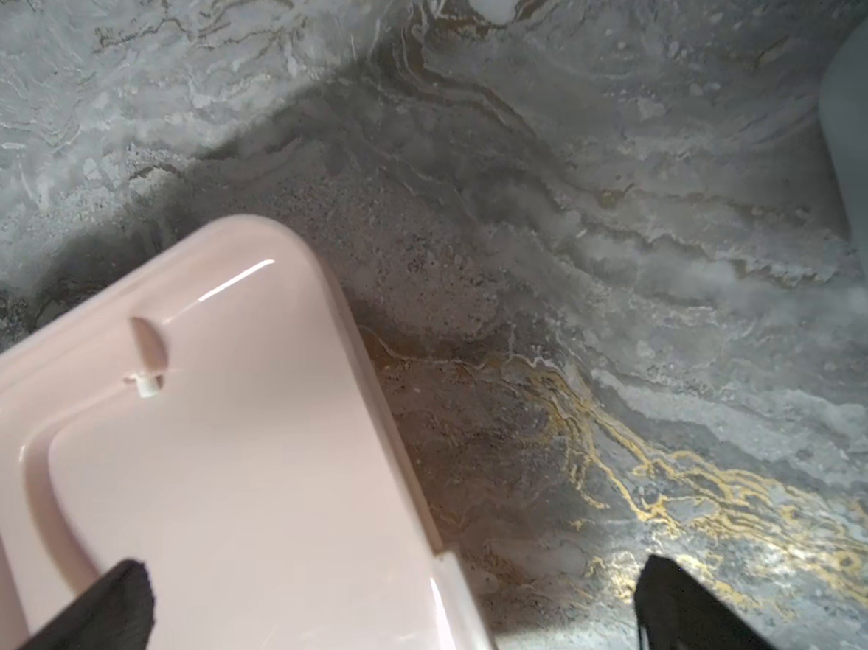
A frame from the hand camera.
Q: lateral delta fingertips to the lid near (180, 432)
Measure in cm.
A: 7.4 left
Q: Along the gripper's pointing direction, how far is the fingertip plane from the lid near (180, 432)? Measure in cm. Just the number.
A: 6.6
